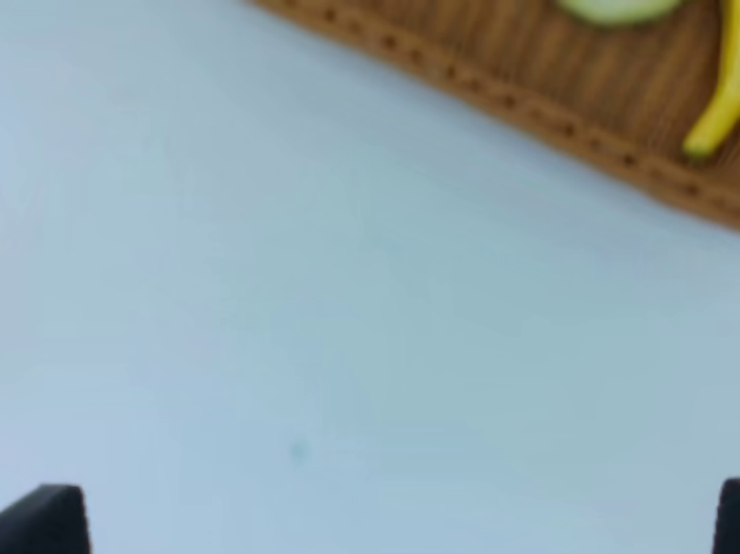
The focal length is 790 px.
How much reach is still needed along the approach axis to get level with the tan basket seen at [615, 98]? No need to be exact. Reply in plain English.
Ignoring sideways offset, the tan basket seen at [615, 98] is ahead of the fingertips along the approach axis by 26 centimetres.

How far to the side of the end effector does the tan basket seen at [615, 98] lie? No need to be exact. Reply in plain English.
The lateral shift required before the jaws line up with the tan basket seen at [615, 98] is 10 centimetres to the right.

